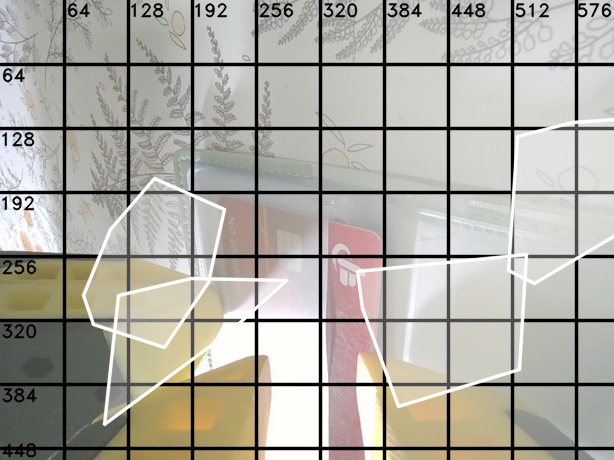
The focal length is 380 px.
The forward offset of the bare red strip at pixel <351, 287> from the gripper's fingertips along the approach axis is 0.006 m.
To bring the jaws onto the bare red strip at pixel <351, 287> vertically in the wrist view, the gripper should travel 0.021 m up.
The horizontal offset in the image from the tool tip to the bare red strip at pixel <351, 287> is 0.009 m to the right.
